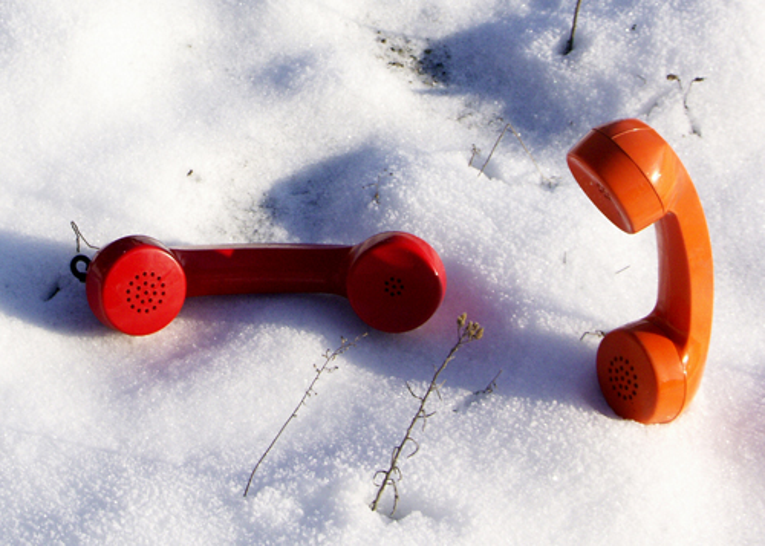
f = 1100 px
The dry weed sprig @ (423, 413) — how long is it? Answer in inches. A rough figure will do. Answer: Roughly 5 in at its longest.
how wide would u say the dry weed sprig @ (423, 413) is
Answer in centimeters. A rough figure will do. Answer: Around 2 cm, I'd say.
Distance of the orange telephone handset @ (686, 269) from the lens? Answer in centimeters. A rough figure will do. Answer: Roughly 65 cm from the viewpoint.
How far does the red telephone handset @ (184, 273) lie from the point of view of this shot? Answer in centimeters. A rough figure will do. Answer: Somewhere near 71 cm.
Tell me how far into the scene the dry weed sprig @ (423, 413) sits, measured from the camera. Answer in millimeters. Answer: About 661 mm from the camera.
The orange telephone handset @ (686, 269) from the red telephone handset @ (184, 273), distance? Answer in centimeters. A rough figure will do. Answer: I get 31 cm.
